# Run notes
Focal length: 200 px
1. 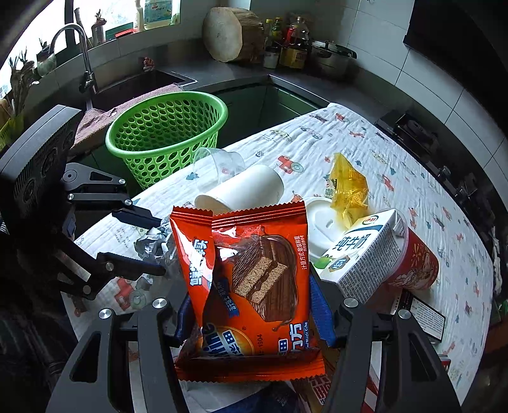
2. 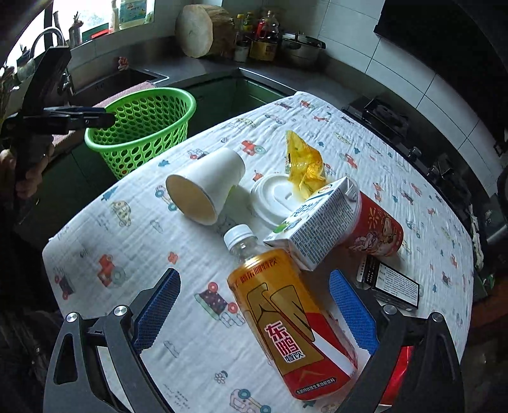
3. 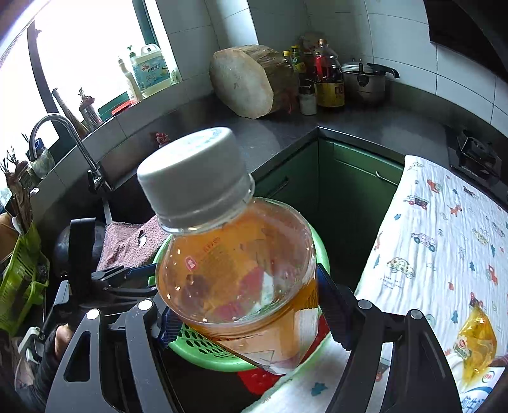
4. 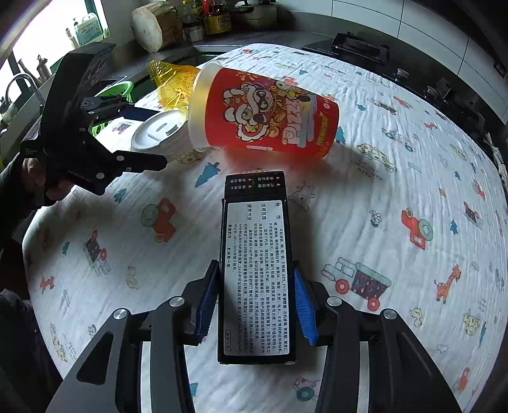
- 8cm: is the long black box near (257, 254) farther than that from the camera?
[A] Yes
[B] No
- [A]
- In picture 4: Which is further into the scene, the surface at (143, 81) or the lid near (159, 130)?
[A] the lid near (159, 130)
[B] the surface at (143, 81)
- [B]
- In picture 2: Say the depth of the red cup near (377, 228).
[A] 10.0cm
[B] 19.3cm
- [B]
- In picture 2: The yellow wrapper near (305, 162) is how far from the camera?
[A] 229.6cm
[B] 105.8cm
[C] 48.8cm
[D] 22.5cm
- [D]
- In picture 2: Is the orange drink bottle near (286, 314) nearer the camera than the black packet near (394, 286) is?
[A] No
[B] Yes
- [B]
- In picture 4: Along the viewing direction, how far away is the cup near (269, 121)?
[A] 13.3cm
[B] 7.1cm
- [A]
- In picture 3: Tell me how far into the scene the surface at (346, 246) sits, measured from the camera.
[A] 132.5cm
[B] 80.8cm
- [B]
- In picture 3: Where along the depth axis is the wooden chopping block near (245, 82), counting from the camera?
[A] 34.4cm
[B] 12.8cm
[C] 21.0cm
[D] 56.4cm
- [D]
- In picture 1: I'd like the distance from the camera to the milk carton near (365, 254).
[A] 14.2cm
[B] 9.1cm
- [A]
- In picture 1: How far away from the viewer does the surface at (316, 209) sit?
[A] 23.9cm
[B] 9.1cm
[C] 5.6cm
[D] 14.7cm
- [A]
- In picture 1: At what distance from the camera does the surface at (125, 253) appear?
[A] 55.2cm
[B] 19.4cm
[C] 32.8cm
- [B]
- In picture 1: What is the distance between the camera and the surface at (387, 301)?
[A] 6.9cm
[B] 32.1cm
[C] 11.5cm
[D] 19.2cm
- [D]
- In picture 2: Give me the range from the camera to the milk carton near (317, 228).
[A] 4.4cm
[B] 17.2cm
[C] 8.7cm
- [B]
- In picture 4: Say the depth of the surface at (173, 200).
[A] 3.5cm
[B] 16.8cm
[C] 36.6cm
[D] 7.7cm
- [B]
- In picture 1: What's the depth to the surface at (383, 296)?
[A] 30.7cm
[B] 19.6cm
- [B]
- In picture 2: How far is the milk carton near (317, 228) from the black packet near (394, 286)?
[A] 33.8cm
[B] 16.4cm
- [B]
